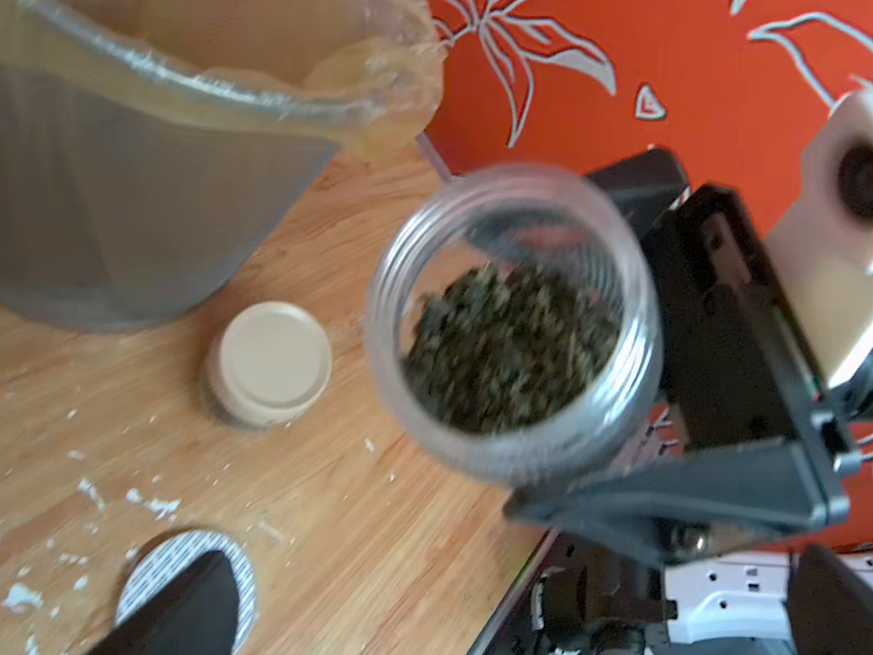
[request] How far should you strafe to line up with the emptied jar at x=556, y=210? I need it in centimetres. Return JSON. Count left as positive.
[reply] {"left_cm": -1.3}
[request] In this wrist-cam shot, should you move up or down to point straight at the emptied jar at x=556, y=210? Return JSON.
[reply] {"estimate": "up"}
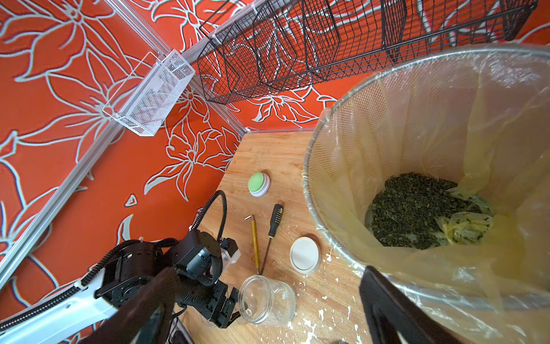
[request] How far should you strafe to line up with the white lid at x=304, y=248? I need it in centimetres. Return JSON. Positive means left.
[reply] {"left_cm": -8.7}
